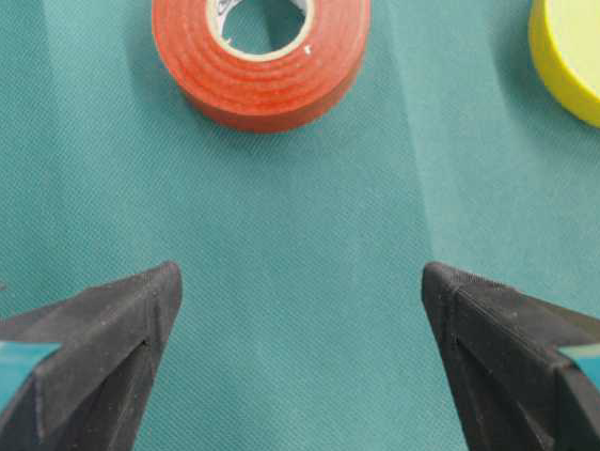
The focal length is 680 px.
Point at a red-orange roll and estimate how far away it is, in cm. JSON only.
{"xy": [278, 91], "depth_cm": 22.4}
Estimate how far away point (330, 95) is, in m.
0.228
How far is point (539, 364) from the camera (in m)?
0.098
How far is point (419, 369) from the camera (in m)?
0.227
